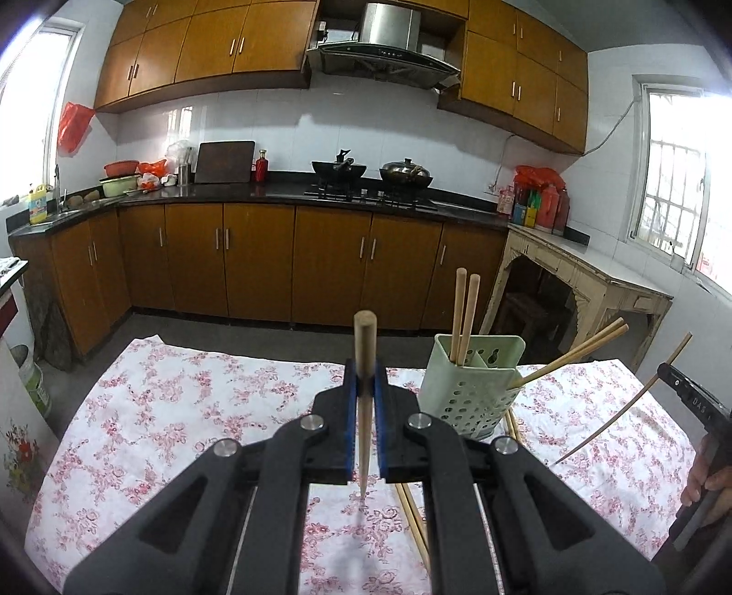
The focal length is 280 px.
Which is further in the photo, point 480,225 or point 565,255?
point 480,225

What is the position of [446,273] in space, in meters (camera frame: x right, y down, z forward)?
(0.466, -0.145, 1.553)

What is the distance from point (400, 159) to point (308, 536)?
6.507ft

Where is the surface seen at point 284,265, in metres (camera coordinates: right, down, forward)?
(-0.424, -0.177, 1.430)

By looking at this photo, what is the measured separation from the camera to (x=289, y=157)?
5.496ft

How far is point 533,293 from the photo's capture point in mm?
1443

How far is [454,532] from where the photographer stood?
0.135 ft

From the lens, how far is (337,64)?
125.4 centimetres

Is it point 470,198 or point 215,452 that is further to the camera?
point 470,198

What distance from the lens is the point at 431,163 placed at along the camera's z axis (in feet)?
5.852

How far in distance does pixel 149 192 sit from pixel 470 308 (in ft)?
6.574

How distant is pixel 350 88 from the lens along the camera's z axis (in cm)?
150.3

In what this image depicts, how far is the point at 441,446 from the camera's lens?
6.8 cm

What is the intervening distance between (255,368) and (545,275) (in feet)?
5.976

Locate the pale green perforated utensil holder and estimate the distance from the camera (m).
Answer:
(471, 389), 0.288 m

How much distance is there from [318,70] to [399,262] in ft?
4.578

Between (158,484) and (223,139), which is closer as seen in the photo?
(158,484)

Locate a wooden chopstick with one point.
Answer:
(365, 403)

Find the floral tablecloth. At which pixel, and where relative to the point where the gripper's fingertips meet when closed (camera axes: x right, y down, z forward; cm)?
[183, 412], offset (-25.1, 12.3, 17.6)

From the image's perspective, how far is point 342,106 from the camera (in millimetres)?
1559
